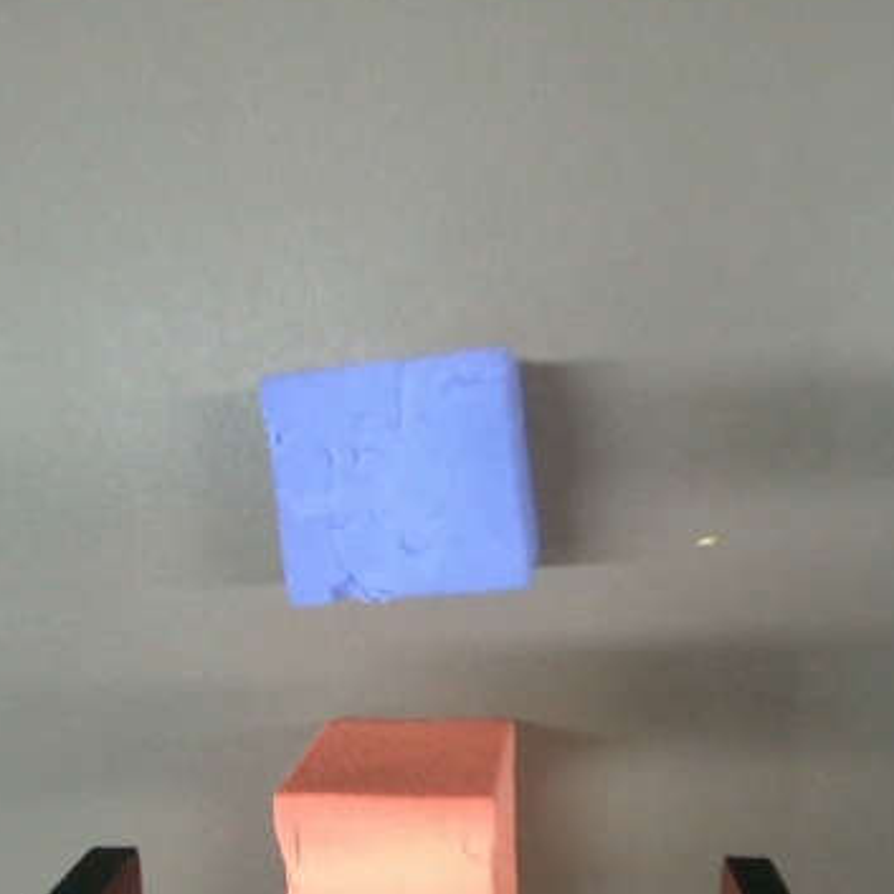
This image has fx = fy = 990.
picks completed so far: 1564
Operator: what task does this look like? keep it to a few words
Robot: Probably picking or stacking blocks
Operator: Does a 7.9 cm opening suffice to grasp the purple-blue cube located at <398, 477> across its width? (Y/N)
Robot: Y
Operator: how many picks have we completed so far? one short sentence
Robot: We've completed 1564 picks so far.
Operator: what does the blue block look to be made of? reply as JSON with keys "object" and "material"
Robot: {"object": "blue block", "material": "foam or a similar soft, clay-like material"}
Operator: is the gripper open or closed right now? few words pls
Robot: Open, fingers wide apart
